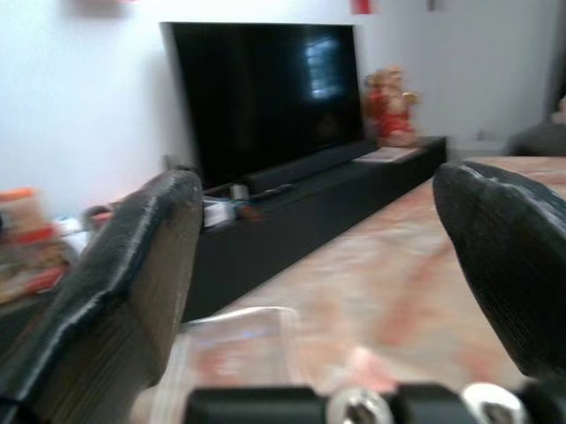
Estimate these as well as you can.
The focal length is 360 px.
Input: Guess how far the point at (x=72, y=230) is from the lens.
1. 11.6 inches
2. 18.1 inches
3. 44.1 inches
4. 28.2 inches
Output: 3
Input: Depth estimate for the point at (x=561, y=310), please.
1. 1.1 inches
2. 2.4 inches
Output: 2
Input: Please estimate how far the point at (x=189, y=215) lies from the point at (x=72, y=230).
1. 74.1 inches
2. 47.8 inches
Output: 2
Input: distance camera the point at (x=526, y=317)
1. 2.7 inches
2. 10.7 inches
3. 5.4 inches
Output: 1
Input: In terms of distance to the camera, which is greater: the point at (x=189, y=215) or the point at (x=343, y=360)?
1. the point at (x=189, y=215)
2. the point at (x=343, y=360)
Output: 2
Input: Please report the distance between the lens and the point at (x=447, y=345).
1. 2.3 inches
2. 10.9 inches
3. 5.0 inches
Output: 2
